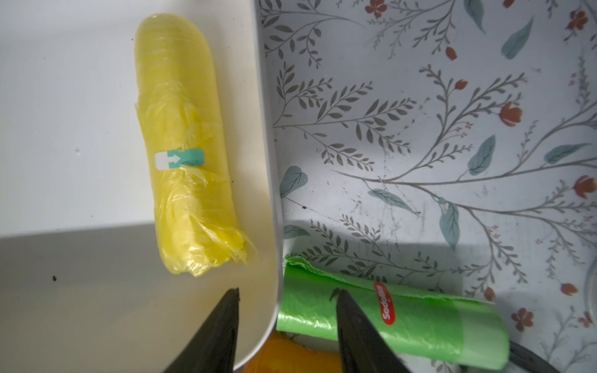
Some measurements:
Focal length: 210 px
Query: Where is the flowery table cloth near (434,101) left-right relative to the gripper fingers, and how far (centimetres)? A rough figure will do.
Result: Right by 11 centimetres
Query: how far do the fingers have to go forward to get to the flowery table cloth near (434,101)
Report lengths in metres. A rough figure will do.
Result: 0.11 metres
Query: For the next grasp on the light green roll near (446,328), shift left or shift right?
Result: Right
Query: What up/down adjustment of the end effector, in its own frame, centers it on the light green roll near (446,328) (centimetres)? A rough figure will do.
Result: Down by 5 centimetres
